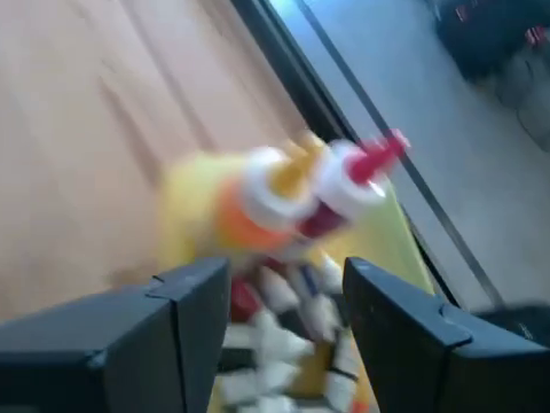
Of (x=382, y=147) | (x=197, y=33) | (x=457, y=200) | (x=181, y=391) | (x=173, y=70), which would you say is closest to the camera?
(x=181, y=391)

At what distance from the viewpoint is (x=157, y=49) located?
0.855 ft

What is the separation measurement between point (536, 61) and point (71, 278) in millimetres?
3026

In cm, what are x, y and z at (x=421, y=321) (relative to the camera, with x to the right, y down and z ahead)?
(2.6, 2.1, 6.8)

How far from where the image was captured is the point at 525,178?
2201mm

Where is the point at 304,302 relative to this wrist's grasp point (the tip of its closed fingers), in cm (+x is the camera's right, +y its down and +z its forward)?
(1.0, 3.4, 9.6)

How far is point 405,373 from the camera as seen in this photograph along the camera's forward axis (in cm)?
7.3

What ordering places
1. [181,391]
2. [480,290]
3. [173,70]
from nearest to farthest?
[181,391] < [173,70] < [480,290]

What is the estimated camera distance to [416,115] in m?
1.964

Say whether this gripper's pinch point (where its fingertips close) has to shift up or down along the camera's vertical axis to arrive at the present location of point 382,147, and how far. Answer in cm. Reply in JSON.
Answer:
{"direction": "up", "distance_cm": 4.1}

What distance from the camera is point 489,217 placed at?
1897 millimetres

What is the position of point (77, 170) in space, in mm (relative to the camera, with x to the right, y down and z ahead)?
(-110, -20, 200)

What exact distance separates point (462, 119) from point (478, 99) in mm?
307

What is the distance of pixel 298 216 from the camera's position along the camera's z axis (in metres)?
0.142

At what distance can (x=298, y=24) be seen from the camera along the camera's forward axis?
71.34 inches

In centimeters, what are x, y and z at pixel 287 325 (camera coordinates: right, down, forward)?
(0.6, 6.2, 19.5)

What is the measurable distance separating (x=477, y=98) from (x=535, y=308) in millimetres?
2401

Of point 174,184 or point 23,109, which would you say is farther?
point 23,109

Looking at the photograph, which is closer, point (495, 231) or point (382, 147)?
point (382, 147)

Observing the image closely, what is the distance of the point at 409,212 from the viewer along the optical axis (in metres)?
1.630

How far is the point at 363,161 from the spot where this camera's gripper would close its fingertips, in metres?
0.061

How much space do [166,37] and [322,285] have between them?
0.208m

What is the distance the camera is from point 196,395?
0.070 meters

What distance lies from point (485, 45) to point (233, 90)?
2.528 meters

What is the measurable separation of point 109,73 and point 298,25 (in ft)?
5.821

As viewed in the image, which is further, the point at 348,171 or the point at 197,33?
the point at 197,33

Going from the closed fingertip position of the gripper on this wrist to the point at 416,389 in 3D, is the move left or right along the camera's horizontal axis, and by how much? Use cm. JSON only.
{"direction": "right", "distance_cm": 2.1}
